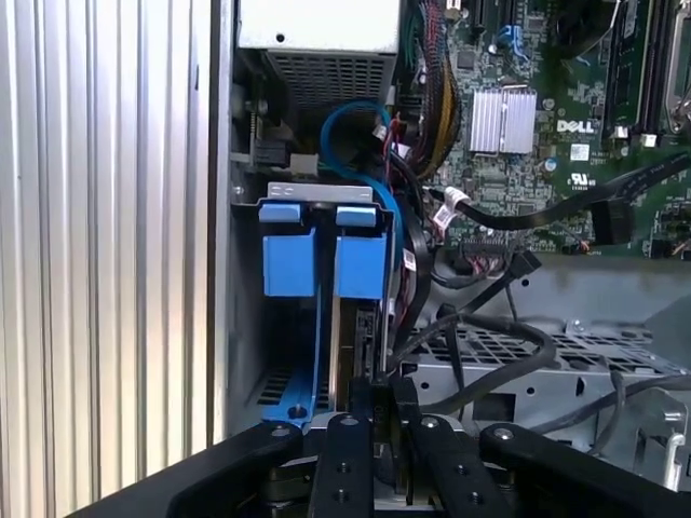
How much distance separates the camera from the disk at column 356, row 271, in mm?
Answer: 181 mm
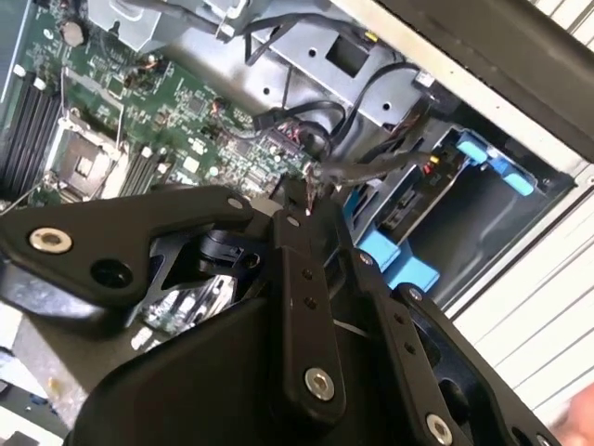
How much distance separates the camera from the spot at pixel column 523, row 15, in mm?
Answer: 164 mm
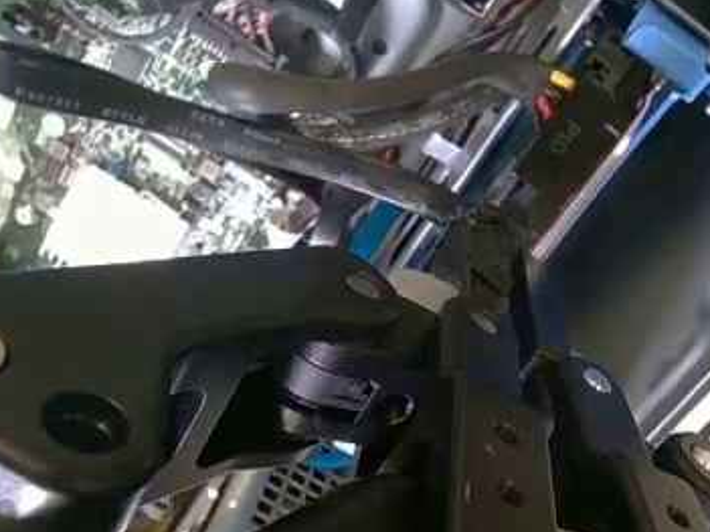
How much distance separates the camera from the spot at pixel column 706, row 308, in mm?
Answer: 191 mm
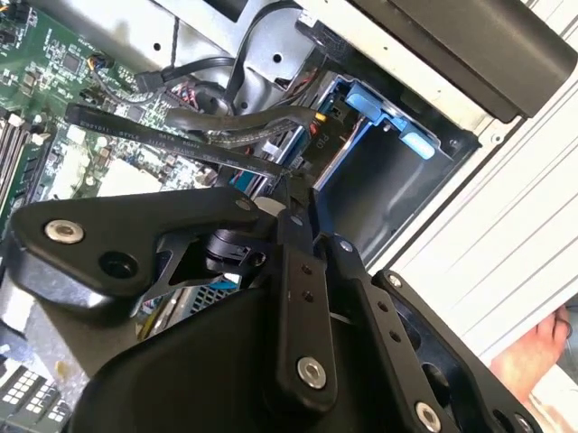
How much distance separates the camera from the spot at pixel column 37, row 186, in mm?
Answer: 323 mm
